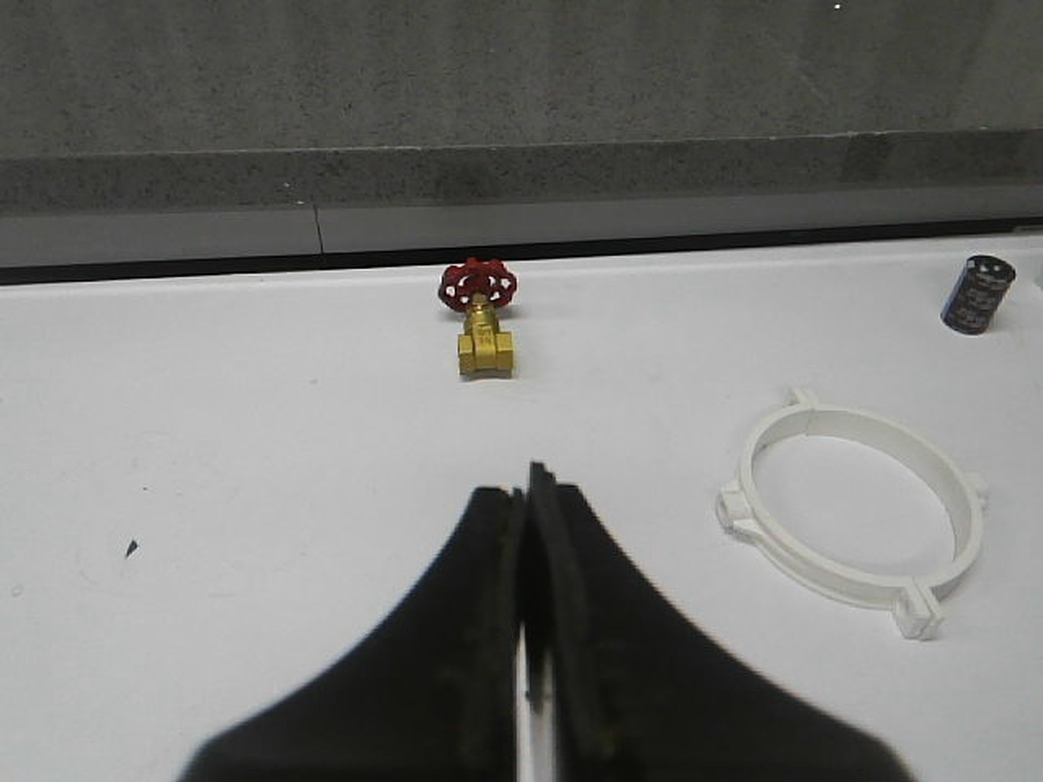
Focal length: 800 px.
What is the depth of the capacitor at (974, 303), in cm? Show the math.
Real size ≈ 5.4 cm
Endpoints: (960, 332), (997, 257)
Size in the image = √((997 - 960)² + (332 - 257)²) = 84 px
Depth = focal length × real size / size in the image = 800 × 5.4 / 84 = 51.4 cm
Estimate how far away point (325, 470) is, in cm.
44.1
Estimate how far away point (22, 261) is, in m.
0.55
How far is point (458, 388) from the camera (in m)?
0.49
